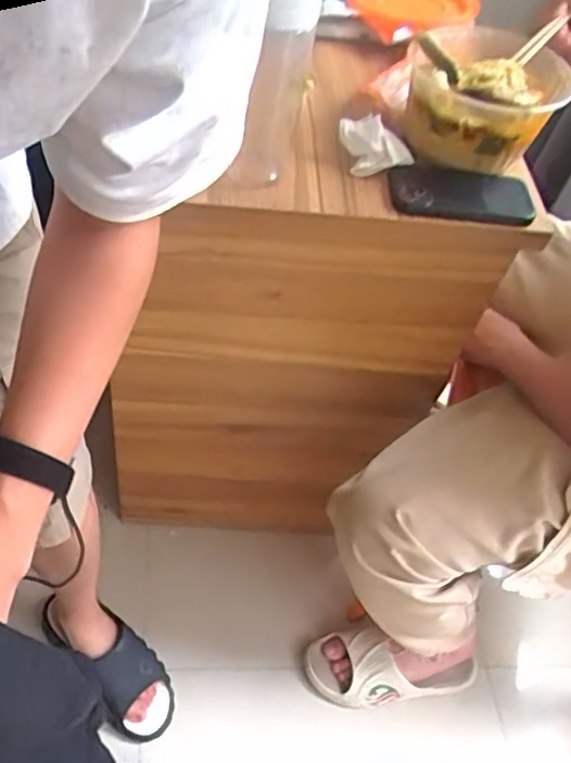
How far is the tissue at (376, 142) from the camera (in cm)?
72.8
